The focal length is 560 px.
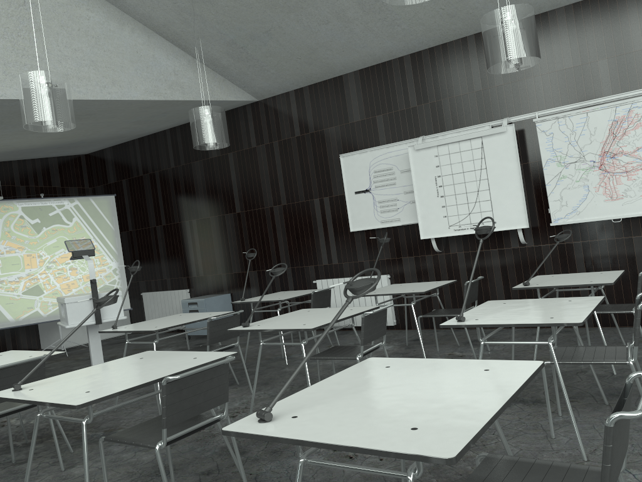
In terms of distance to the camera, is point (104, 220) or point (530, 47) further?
point (104, 220)

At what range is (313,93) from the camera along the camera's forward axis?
7.32m

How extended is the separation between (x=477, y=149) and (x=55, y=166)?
713 cm

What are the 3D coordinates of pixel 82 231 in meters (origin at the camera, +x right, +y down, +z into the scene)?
(-3.57, -0.15, 8.32)

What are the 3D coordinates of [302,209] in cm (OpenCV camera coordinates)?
(-25, -43, 749)

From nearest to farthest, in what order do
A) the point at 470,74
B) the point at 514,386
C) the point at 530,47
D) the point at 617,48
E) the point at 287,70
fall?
the point at 514,386
the point at 530,47
the point at 617,48
the point at 470,74
the point at 287,70

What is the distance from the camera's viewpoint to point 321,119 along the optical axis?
7267 millimetres

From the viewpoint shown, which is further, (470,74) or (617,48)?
(470,74)

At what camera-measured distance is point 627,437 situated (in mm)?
1535

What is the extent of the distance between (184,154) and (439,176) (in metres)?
4.30

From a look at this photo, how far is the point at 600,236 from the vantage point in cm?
554

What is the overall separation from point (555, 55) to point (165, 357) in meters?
4.95

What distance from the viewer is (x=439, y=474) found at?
2672 millimetres

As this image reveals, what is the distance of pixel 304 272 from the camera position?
7.54 m

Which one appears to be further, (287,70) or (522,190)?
(287,70)

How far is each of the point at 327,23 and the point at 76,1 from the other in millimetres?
2583

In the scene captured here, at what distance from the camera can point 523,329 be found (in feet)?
19.5

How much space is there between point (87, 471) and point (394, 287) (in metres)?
3.61

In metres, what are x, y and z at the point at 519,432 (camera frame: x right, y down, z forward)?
(1.10, 1.06, 3.08)

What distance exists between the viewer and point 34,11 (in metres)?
5.20

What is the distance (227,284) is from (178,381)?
20.1 ft

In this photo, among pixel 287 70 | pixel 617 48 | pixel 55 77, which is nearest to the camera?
pixel 55 77

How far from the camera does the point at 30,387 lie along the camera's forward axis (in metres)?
2.52
